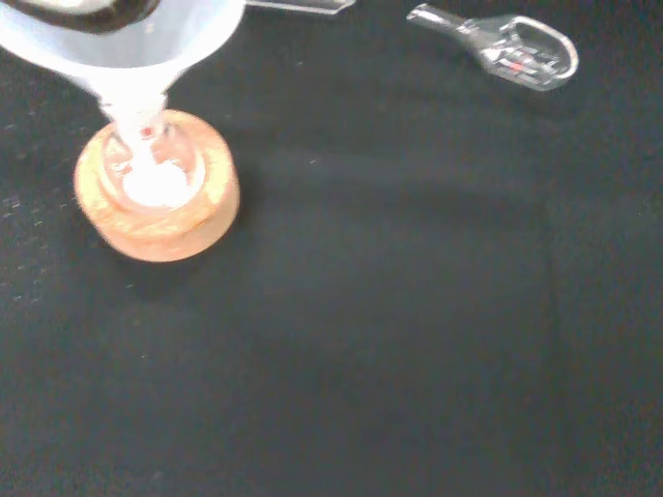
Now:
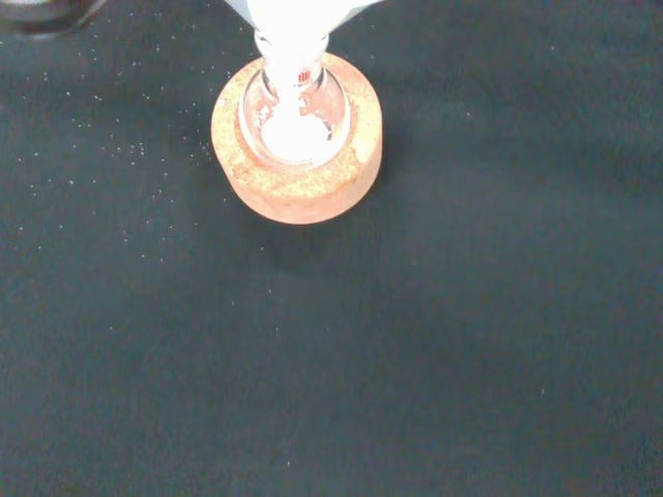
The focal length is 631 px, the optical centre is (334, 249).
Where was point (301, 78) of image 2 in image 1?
[147, 132]
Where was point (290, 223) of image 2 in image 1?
[156, 261]
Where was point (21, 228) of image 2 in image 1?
out of view
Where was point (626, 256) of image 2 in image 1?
[445, 274]
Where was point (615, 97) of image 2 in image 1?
[434, 145]
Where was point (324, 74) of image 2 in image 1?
[170, 128]
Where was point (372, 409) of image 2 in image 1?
[230, 422]
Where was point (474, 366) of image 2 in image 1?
[320, 376]
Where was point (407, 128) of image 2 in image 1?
[261, 175]
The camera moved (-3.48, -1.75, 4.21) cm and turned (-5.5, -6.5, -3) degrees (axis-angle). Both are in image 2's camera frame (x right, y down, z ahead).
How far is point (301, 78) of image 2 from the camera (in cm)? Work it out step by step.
Same point in image 1: (147, 132)
Lens distortion: small
With the camera's turn undone = (147, 132) rotated by (5.5, 6.5, 3) degrees = (227, 64)
Parallax in x = 227 - 301 = -74 px
Pixels from centre = 227 - 334 = -107 px
Depth = (focal length × move right - pixels from centre × move ahead) / parallax = (631 × (-3.48) - (-107) × 4.21) / (-74) = (-2195.88 - (-450.47)) / (-74) = -1745.41 / (-74) = 23.6 cm
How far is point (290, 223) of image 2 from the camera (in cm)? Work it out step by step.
Same point in image 1: (156, 261)
Lens distortion: small
With the camera's turn undone = (156, 261) rotated by (5.5, 6.5, 3) degrees = (232, 193)
Parallax in x = 232 - 290 = -58 px
Pixels from centre = 232 - 334 = -102 px
Depth = (focal length × move right - pixels from centre × move ahead) / parallax = (631 × (-3.48) - (-102) × 4.21) / (-58) = (-2195.88 - (-429.42)) / (-58) = -1766.46 / (-58) = 30.5 cm
